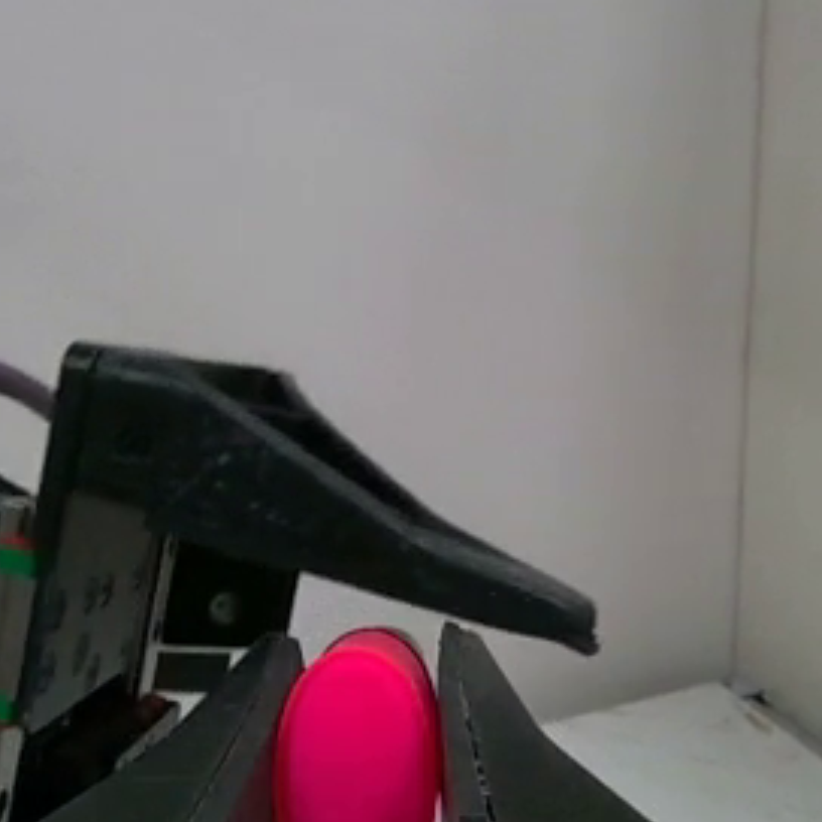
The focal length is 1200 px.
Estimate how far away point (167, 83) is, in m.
0.631
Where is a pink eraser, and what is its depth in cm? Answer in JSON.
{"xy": [361, 714], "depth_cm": 11.3}
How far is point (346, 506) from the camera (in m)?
0.177
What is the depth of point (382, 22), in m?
0.668
